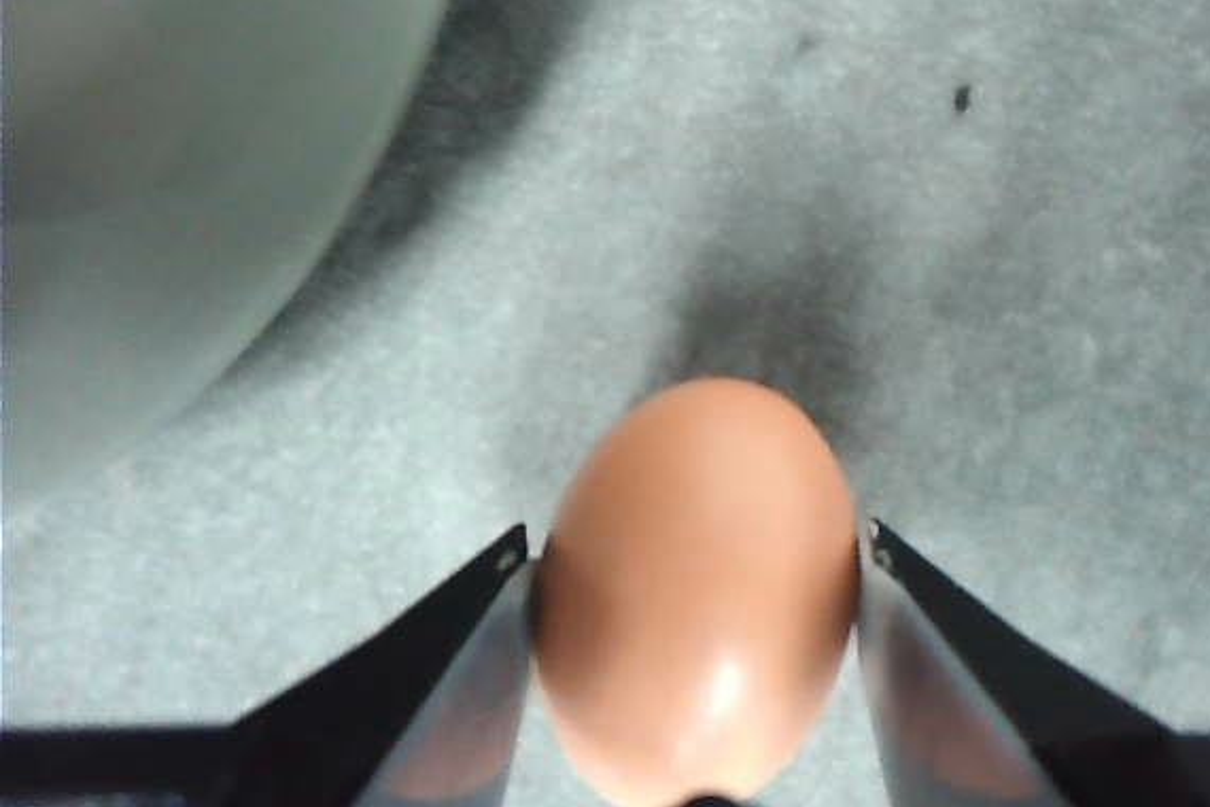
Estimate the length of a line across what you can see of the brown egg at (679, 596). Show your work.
True span: about 4.0 cm
Opposite edges: (536, 596), (856, 596)
Span in the image = 856 - 536 = 320 px
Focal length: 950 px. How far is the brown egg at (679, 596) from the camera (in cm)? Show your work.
Distance from the camera = focal length * true span / span in the image = 950 * 4.0 / 320 = 11.9 cm
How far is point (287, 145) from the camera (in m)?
0.12
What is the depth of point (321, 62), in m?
0.12
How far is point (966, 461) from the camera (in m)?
0.15
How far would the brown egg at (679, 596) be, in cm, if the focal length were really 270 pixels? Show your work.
Distance from the camera = focal length * true span / span in the image = 270 * 4.0 / 320 = 3.4 cm
